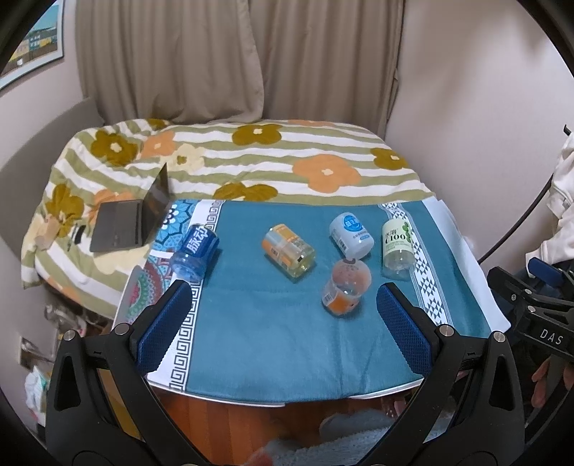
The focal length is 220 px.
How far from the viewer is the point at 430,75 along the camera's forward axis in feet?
2.671

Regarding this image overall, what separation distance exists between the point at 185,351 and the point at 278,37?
150.3 centimetres

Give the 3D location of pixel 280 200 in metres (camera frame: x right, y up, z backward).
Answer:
(-0.018, 0.070, -0.795)

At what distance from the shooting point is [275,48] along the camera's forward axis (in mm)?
1061

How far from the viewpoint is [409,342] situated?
0.236ft

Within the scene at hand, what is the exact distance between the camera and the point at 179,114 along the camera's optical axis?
133.6 centimetres

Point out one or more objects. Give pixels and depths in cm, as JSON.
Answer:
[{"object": "yellow-orange cup", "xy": [289, 251], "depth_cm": 34.8}, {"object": "laptop", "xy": [129, 222], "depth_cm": 68.4}, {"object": "blue cup", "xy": [194, 252], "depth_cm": 33.1}, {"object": "worktop", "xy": [273, 344], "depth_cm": 29.1}, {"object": "orange cup", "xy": [345, 289], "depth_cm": 27.3}, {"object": "bed", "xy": [251, 161], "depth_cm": 94.7}]

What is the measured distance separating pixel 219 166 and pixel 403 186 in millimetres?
806

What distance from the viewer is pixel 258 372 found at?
25.8cm

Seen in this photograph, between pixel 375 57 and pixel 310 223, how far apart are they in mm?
1372

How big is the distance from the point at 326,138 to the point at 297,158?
0.278 meters

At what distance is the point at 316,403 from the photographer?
0.757 feet

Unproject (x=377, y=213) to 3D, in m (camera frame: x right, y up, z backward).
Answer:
(0.224, 0.017, -0.502)

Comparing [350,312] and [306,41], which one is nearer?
[350,312]

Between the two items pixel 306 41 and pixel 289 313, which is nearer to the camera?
pixel 289 313

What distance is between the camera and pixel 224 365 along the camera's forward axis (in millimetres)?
261

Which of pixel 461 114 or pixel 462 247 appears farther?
pixel 461 114

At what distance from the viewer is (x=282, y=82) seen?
122.8 centimetres
